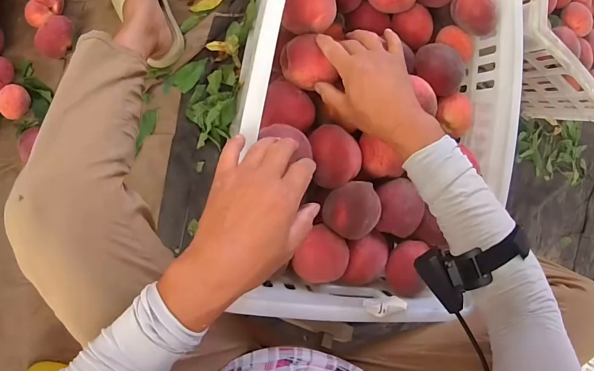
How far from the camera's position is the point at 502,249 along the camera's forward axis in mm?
290

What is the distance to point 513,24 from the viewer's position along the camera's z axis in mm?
412

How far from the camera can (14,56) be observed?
0.518 meters

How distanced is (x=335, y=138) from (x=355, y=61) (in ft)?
0.316

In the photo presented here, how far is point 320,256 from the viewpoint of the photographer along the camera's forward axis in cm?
40.5

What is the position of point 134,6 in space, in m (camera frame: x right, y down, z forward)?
(-0.244, -0.274, 0.478)

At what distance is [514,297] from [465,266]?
0.058 metres

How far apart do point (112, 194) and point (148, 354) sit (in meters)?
0.140

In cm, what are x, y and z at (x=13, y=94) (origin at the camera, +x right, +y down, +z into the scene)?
(-48.4, -15.4, 48.7)

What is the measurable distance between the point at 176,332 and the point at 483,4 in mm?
514

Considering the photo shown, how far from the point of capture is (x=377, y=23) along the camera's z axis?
1.605 feet

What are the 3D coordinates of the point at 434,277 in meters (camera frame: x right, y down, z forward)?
(0.140, 0.093, 0.347)

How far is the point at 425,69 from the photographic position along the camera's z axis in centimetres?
45.3

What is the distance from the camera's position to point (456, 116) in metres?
0.474

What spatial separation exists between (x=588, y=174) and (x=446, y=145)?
90.6 cm

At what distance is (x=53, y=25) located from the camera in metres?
0.492

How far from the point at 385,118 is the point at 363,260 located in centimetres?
18.4

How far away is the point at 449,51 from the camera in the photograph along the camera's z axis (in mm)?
436
